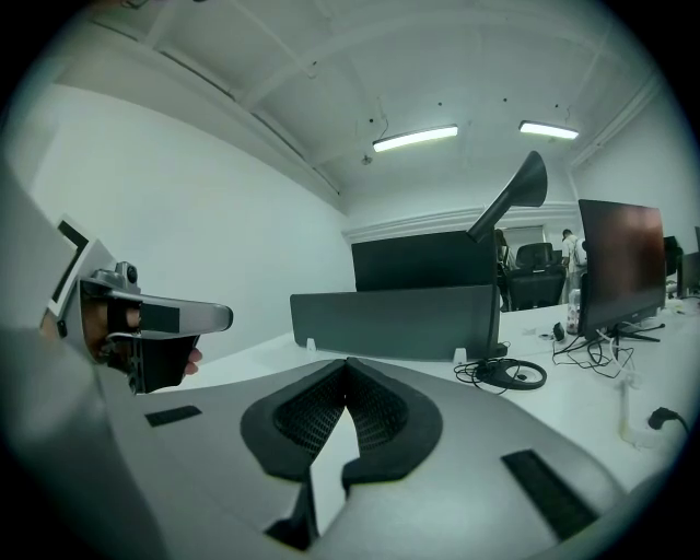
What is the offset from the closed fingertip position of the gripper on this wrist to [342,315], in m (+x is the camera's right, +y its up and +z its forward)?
(-0.012, -0.098, 0.514)

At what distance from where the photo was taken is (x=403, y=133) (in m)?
1.779

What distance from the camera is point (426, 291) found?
49.2 centimetres

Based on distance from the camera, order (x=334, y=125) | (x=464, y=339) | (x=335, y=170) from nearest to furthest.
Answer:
(x=464, y=339) → (x=334, y=125) → (x=335, y=170)

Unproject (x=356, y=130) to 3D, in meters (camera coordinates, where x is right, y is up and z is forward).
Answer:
(0.139, 2.444, 2.248)

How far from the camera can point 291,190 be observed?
2132mm

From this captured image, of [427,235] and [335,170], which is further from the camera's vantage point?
[335,170]

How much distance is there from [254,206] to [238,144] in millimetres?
783

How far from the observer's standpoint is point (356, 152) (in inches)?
109.02

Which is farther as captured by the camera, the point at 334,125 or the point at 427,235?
the point at 334,125

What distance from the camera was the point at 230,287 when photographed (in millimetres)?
1263

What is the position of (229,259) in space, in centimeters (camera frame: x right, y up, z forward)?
(-104.9, 14.3, 127.6)

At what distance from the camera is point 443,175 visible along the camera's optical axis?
9.119 ft

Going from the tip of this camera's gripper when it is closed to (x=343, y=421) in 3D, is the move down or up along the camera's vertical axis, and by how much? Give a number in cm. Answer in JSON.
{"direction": "down", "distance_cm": 26.0}

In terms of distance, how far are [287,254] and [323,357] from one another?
1.615 meters

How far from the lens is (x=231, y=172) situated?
4.211 ft

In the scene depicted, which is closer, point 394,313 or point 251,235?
point 394,313

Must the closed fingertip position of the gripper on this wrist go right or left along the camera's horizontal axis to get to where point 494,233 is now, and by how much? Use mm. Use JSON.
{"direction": "right", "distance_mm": 387}

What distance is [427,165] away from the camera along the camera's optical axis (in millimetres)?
2907

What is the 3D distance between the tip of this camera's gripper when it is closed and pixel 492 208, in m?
0.497

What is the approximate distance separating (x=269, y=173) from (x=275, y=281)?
4.467 ft

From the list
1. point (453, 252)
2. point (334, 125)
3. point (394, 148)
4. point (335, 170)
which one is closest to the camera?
point (453, 252)

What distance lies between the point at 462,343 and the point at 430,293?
198mm

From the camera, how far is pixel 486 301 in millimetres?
411

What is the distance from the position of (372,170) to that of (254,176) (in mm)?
2637

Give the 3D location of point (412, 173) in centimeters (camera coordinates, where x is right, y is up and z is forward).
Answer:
(138.9, 219.2, 306.4)

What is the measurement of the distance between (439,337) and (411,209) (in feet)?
10.673
